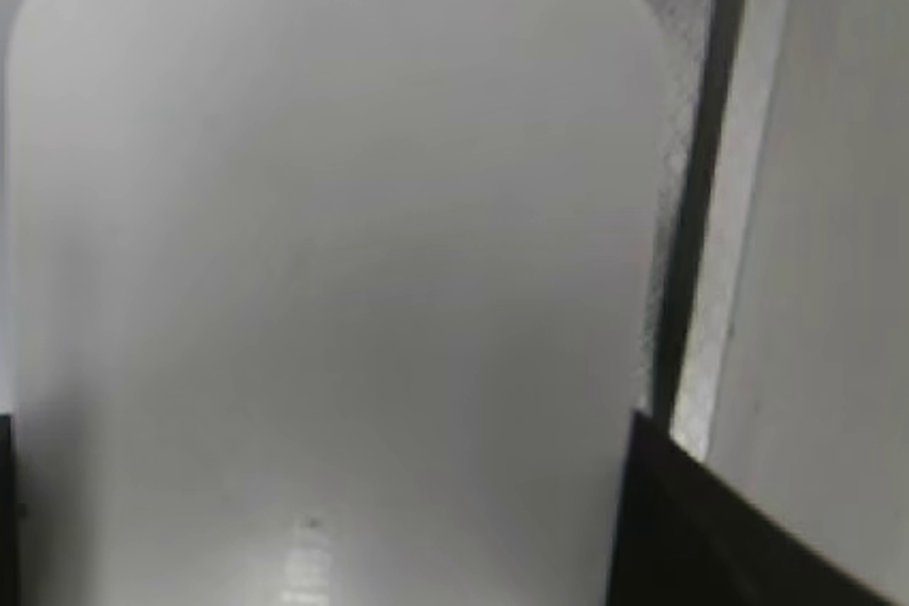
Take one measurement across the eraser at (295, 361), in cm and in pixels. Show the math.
True size ≈ 6.1 cm
Endpoints: (16, 361), (639, 361)
Size in the image = 639 − 16 = 623 px
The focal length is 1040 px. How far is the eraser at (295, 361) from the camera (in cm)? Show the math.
Depth = focal length × true size / size in the image = 1040 × 6.1 / 623 = 10.2 cm
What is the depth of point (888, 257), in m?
0.140
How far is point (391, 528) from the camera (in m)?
0.104
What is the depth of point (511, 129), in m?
0.097
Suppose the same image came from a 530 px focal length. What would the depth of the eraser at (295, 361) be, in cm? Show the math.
Depth = focal length × true size / size in the image = 530 × 6.1 / 623 = 5.2 cm
